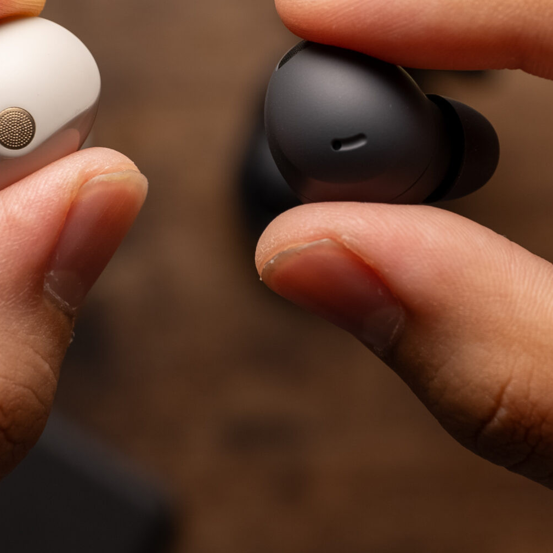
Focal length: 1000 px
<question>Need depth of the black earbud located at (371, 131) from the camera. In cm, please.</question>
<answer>8.7 centimetres</answer>
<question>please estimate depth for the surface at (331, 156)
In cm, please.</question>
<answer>8.8 centimetres</answer>
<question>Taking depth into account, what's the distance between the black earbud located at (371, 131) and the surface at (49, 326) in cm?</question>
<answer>3.5 centimetres</answer>
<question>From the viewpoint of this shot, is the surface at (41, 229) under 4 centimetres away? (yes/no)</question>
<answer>No</answer>
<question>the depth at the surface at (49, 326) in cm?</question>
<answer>9.5 centimetres</answer>
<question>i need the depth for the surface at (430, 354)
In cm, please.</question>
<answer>9.2 centimetres</answer>
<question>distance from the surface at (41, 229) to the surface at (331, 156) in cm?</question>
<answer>2.7 centimetres</answer>
